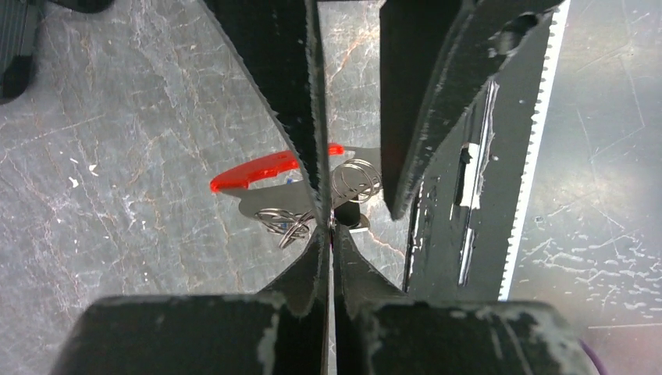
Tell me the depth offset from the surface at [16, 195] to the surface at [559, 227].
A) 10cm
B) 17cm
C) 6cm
C
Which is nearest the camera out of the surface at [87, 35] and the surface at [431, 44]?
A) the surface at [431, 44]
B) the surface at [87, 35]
A
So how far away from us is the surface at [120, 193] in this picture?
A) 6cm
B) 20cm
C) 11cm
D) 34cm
D
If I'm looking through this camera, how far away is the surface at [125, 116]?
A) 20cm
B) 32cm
B
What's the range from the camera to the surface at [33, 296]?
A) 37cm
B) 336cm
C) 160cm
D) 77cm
A
